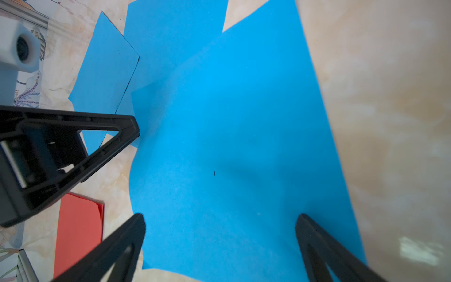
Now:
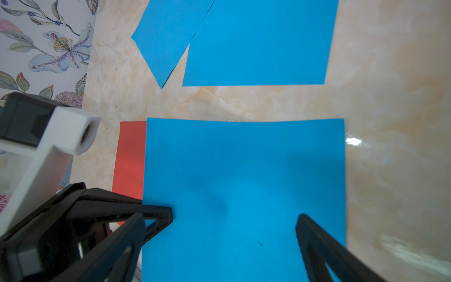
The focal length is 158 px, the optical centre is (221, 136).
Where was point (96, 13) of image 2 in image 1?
[43, 57]
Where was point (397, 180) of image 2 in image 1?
out of view
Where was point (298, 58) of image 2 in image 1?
[189, 169]
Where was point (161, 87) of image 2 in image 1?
hidden
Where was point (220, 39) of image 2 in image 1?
hidden
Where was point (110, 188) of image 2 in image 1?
[53, 264]
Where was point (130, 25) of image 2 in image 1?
[68, 82]
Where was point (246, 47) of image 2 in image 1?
[152, 141]
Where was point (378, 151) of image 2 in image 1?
out of view
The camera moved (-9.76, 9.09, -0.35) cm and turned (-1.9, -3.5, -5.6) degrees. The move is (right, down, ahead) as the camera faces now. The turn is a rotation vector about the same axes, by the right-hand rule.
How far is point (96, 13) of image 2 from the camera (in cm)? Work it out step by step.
In image 1: (43, 57)
Lens distortion: small, but non-square pixels can throw off triangulation
Depth by eye ≈ 58.3 cm
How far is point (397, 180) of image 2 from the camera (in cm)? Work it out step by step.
In image 1: out of view, so can't triangulate
Depth by eye ≈ 10.7 cm
